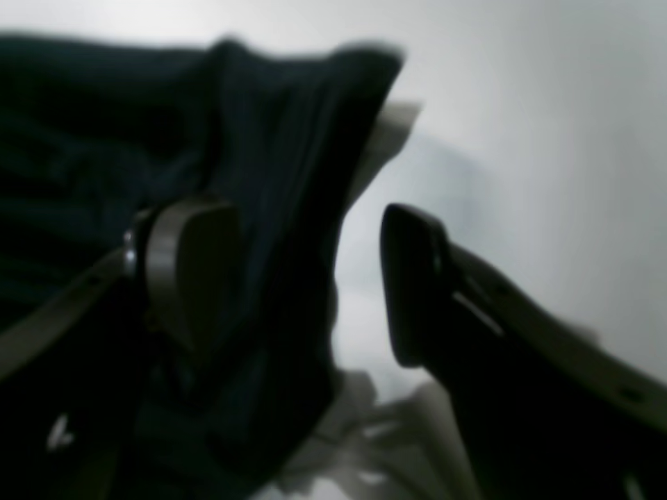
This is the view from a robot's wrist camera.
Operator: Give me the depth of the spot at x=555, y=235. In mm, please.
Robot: 164 mm from the camera.
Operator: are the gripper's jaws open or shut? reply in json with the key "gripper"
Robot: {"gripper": "open"}
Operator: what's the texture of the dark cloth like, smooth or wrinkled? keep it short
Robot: wrinkled, with soft folds
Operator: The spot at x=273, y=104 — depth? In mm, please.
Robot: Maybe 153 mm.
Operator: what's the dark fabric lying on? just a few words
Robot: a pale, whitish surface
